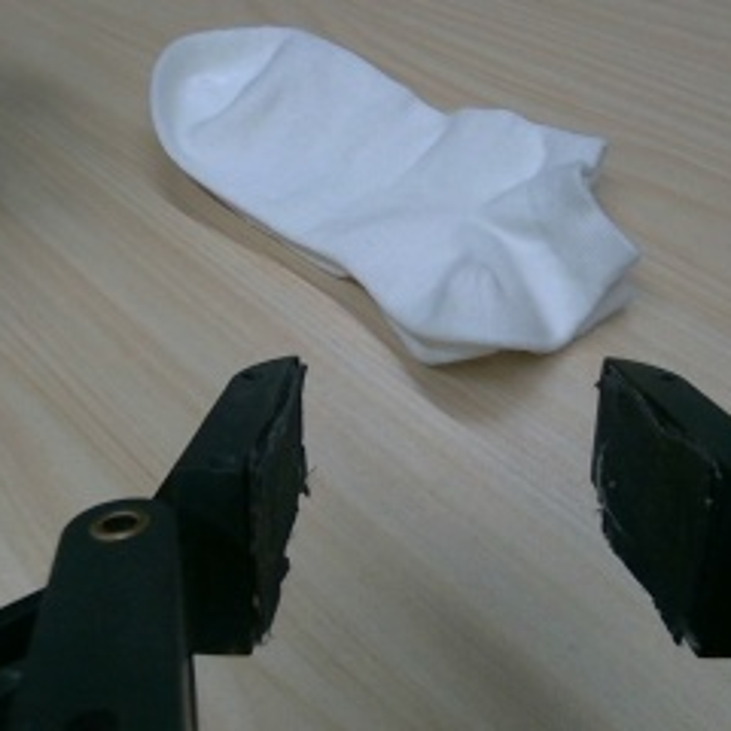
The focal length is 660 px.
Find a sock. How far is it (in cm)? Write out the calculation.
Location: (403, 190)
Edges: (155, 120), (627, 292)
Size in the image = √((627 - 155)² + (292 - 120)²) = 502 px
Actual size ≈ 16.6 cm
Distance from the camera = focal length × actual size / size in the image = 660 × 16.6 / 502 = 21.8 cm
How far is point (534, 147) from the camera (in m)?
0.209
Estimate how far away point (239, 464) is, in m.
0.072
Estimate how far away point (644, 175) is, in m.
0.220
